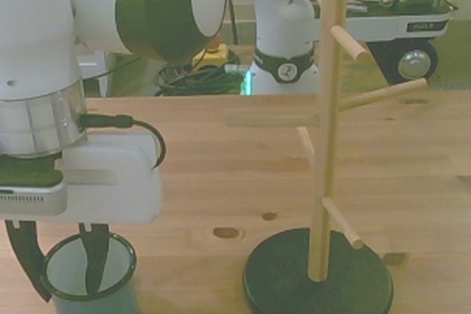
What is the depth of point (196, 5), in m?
0.455
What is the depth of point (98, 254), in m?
0.545
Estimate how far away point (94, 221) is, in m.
0.529
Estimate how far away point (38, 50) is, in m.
0.442
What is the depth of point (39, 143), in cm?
46.9
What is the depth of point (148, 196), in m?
0.499
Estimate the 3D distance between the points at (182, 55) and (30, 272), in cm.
26.0
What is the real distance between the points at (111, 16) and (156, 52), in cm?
4.5
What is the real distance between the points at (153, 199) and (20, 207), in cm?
12.0
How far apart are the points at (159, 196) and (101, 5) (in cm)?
16.9
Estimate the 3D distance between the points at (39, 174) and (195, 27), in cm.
18.4
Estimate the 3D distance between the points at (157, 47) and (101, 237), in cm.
18.2
